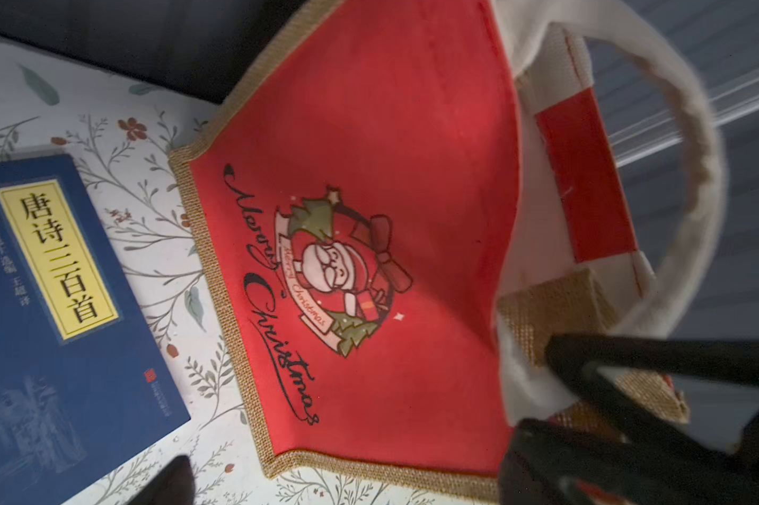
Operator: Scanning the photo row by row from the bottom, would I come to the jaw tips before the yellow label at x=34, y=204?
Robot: Yes.
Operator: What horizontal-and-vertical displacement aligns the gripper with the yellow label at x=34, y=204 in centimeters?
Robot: Just 18.9 cm left and 2.2 cm up.
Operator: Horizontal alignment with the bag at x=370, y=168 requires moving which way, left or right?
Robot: For the bag at x=370, y=168, it's right.
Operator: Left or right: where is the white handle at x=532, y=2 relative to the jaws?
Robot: Hmm, right.
